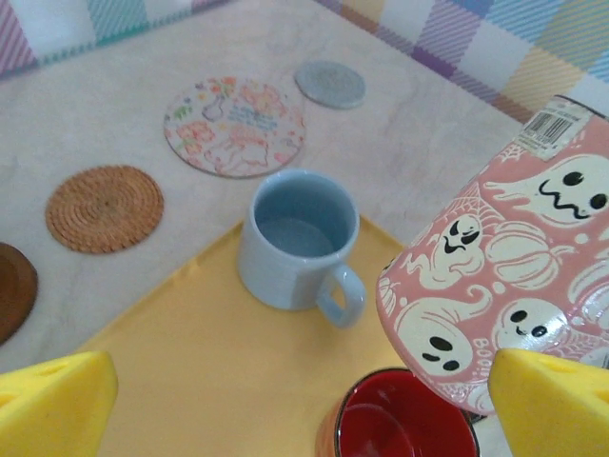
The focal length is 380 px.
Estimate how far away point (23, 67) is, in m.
0.481
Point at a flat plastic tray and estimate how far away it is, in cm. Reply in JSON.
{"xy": [218, 361], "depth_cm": 30.7}
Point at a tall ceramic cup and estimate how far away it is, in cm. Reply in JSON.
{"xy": [504, 286], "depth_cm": 13.7}
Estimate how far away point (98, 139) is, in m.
0.420
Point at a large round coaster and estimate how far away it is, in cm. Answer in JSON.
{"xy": [235, 126], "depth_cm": 46.7}
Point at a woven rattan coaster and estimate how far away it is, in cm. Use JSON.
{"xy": [105, 208], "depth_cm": 36.6}
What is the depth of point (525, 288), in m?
0.133
